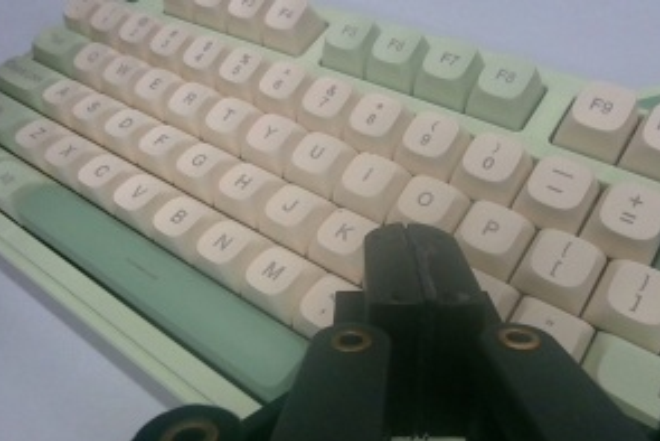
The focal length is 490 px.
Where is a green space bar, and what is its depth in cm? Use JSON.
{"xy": [251, 348], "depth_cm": 12.1}
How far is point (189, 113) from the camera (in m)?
0.16
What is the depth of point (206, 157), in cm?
15.2
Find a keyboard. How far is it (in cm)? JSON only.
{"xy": [177, 160], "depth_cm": 15.6}
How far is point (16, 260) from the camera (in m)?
0.15
